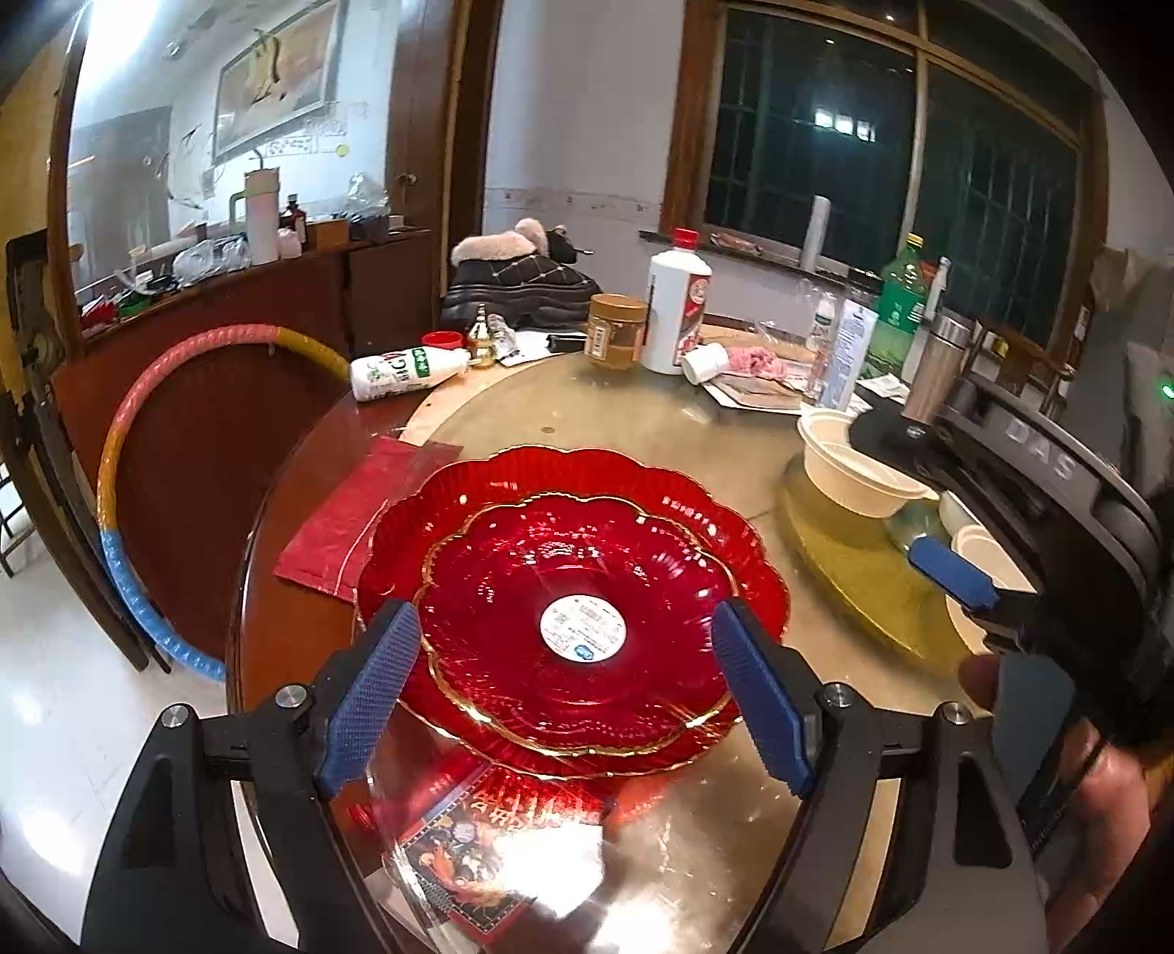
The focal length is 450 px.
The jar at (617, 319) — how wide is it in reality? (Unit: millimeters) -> 69 millimeters
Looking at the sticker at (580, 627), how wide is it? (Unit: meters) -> 0.045 meters
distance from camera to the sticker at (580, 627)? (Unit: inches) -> 9.0 inches
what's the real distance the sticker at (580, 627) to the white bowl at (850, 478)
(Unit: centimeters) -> 25.7 centimeters
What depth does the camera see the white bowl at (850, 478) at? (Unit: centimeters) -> 32.1 centimeters
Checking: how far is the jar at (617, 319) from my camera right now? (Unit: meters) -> 0.511 meters
